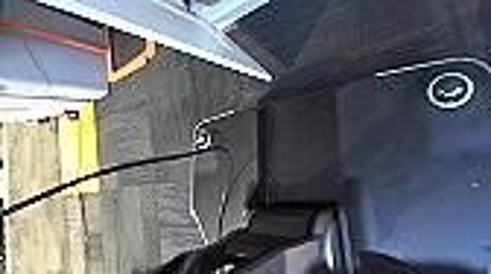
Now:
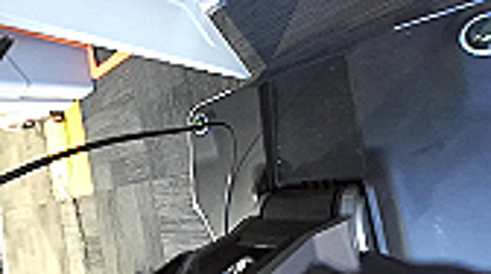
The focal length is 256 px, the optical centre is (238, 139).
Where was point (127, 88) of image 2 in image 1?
[140, 95]
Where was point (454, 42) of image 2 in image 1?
[422, 94]
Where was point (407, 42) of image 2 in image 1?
[385, 88]
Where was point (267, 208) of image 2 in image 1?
[255, 221]
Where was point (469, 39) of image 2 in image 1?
[435, 93]
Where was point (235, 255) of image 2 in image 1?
[219, 260]
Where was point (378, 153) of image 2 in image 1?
[354, 182]
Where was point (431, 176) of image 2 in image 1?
[396, 207]
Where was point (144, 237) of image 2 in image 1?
[144, 237]
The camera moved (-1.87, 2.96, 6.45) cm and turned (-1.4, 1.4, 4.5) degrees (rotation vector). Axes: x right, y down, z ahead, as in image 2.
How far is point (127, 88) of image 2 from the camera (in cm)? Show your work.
Same point in image 1: (140, 95)
Lens distortion: small
Corrected for the turn = (140, 95) rotated by (1.4, -1.4, -4.5) degrees = (129, 96)
Shift in y = 96 - 88 = 8 px, too small to triangulate
Depth ~ 130.7 cm
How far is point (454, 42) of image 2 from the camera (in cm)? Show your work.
Same point in image 1: (422, 94)
Lens distortion: small
Corrected for the turn = (422, 94) rotated by (1.4, -1.4, -4.5) degrees = (409, 74)
Shift in x = 409 - 454 = -45 px
Pixels from centre = 409 - 238 = 171 px
Depth = (focal length * move right - pixels from centre * move ahead) / shift = (256 * (-1.87) - 171 * 6.45) / (-45) = (-478.72 - 1102.95) / (-45) = -1581.67 / (-45) = 35.1 cm
